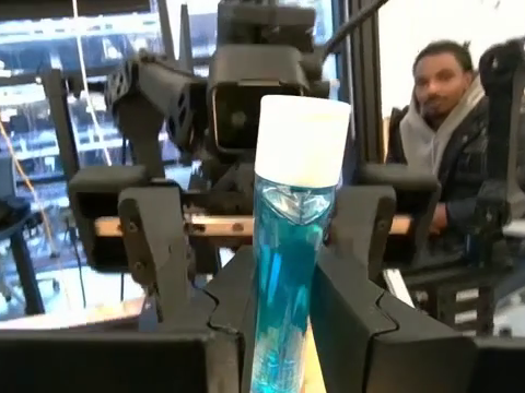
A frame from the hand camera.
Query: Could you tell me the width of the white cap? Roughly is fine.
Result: Roughly 2 centimeters.
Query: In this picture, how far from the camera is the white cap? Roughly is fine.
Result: Close to 8 centimeters.
